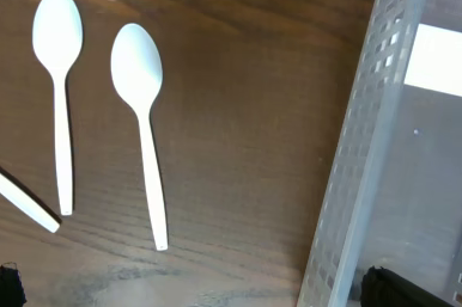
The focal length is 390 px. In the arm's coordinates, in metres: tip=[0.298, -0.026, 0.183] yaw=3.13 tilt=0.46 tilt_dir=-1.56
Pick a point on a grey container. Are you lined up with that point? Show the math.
Grey container: pixel (443, 212)
Spot straight below the gripper: (188, 198)
Gap right in the image ≈ 0.188 m
Gap up in the image ≈ -0.008 m
Image right, in the arm's axes = (cos(yaw), sin(yaw)) = (cos(3.13), sin(3.13)) = (-1.000, 0.012)
Image up, in the arm's axes = (-sin(yaw), cos(yaw)) = (-0.012, -1.000)
Move = gap right * image right + gap up * image up = 0.188 * (-1.000, 0.012) + (-0.008) * (-0.012, -1.000) = (-0.188, 0.010) m
New position = tip + move = (0.298, -0.026) + (-0.188, 0.010) = (0.110, -0.016) m
Distance to move = sqrt((-0.188)^2 + 0.010^2) = 0.188 m
Lined up (within 0.02 m)? 0.188 >= 0.02, so no
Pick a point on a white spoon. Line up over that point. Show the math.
White spoon: pixel (58, 31)
Spot straight below the gripper: (188, 198)
Gap right in the image ≈ -0.097 m
Gap up in the image ≈ 0.122 m
Image right, in the arm's axes = (cos(yaw), sin(yaw)) = (cos(3.13), sin(3.13)) = (-1.000, 0.012)
Image up, in the arm's axes = (-sin(yaw), cos(yaw)) = (-0.012, -1.000)
Move = gap right * image right + gap up * image up = -0.097 * (-1.000, 0.012) + 0.122 * (-0.012, -1.000) = (0.096, -0.123) m
New position = tip + move = (0.298, -0.026) + (0.096, -0.123) = (0.394, -0.149) m
Distance to move = sqrt(0.096^2 + (-0.123)^2) = 0.156 m
Lined up to begin with (within 0.02 m)? 0.156 >= 0.02, so no
